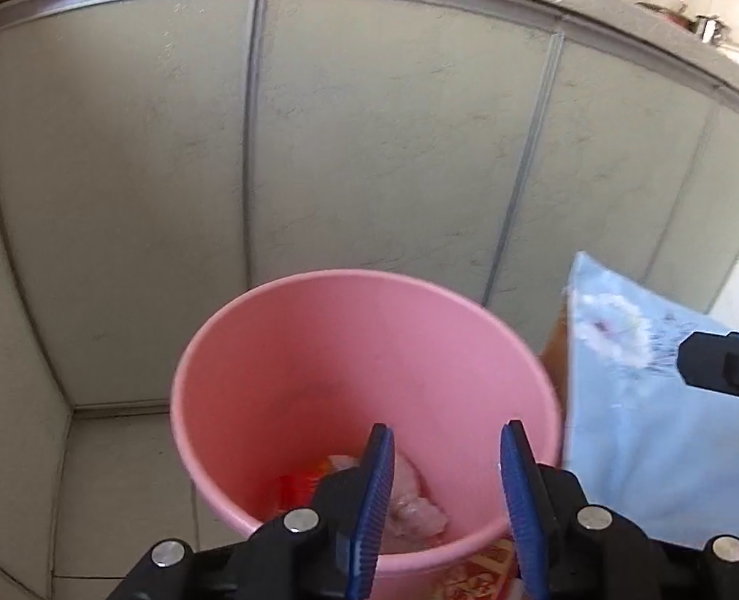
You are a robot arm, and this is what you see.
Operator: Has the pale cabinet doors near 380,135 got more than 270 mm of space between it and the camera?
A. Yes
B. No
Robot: A. Yes
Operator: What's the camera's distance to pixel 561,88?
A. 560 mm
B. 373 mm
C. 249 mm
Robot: A. 560 mm
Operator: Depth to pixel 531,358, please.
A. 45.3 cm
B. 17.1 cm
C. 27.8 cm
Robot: C. 27.8 cm
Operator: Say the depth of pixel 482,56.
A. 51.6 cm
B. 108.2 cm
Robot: A. 51.6 cm
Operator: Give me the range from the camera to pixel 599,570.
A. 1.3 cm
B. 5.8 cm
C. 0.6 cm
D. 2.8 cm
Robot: B. 5.8 cm
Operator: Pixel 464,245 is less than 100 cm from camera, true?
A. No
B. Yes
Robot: B. Yes
